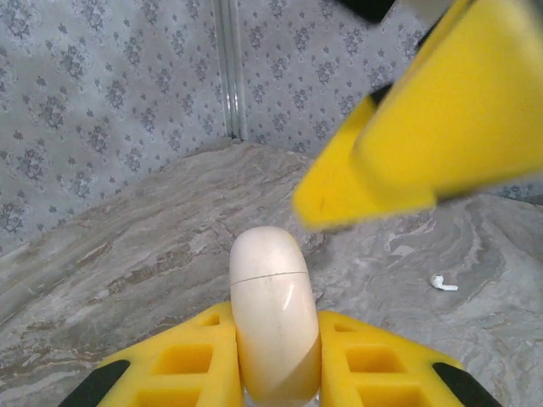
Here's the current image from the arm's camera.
Which would the camera see as farther away: pixel 131,287 or the charging case at 273,314?
a: the charging case at 273,314
b: pixel 131,287
-> b: pixel 131,287
Which is the more distant of pixel 92,25 and pixel 501,192?
a: pixel 501,192
b: pixel 92,25
-> a: pixel 501,192
Is pixel 109,69 nearer the camera than pixel 37,41 is?
a: No
b: Yes
-> a: No
is pixel 215,69 nearer to camera compared to pixel 474,216
a: Yes
b: No
-> b: No
